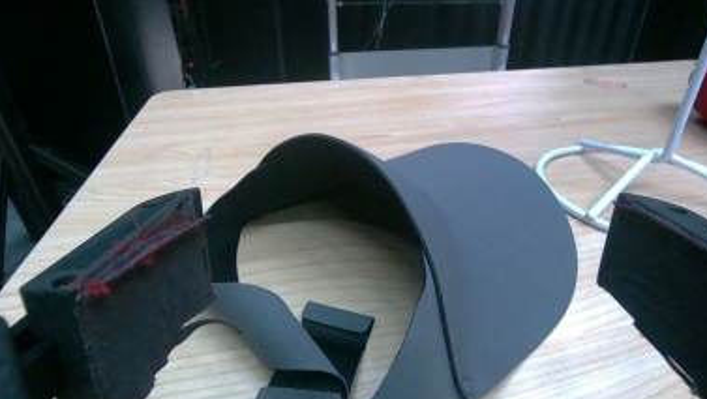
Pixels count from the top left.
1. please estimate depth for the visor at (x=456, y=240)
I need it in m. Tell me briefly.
Estimated at 0.167 m.
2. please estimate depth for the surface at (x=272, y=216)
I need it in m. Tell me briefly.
Estimated at 0.254 m.
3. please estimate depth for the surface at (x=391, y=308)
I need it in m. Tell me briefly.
Estimated at 0.189 m.
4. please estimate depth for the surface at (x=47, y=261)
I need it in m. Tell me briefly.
Estimated at 0.223 m.
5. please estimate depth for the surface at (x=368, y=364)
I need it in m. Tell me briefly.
Estimated at 0.163 m.
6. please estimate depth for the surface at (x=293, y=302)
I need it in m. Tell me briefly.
Estimated at 0.194 m.
